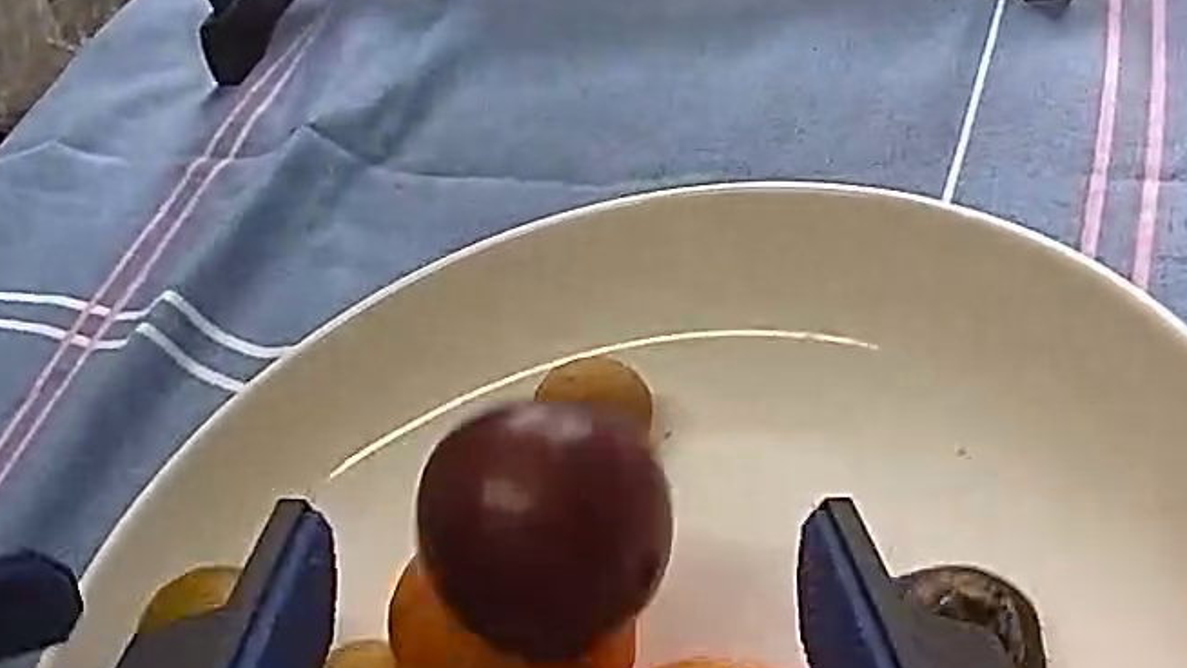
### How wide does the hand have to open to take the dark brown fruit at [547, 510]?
approximately 38 mm

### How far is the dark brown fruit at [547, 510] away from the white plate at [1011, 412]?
approximately 96 mm

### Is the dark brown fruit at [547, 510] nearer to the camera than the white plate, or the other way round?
the dark brown fruit

